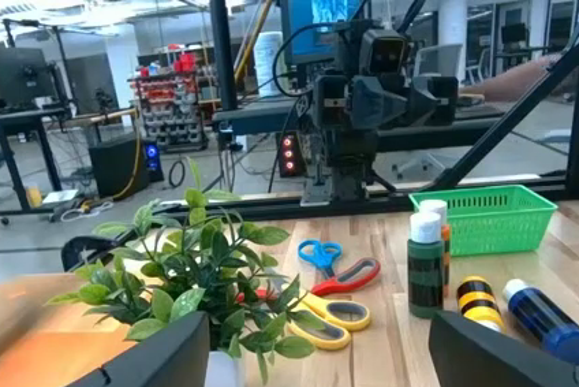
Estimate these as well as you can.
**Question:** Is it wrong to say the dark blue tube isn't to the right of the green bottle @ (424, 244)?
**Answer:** Yes.

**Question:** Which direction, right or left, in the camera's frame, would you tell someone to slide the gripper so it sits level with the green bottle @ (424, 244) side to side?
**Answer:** Right.

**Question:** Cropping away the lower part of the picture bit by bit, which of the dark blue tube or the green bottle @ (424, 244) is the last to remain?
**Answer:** The green bottle.

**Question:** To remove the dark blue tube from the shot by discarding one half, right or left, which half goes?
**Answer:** Right.

